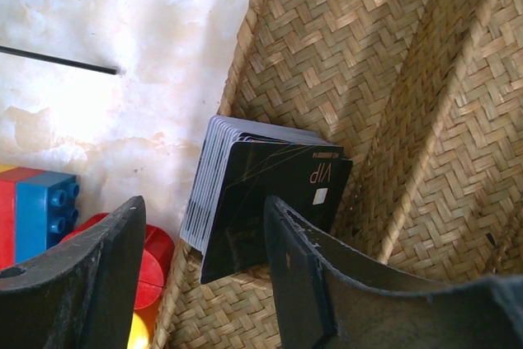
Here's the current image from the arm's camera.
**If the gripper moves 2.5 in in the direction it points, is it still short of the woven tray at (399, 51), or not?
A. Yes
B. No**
A. Yes

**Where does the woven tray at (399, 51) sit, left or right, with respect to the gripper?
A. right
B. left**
A. right

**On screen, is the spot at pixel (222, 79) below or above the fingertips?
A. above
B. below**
A. above

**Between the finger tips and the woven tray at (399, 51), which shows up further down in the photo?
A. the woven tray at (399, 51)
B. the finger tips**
B. the finger tips

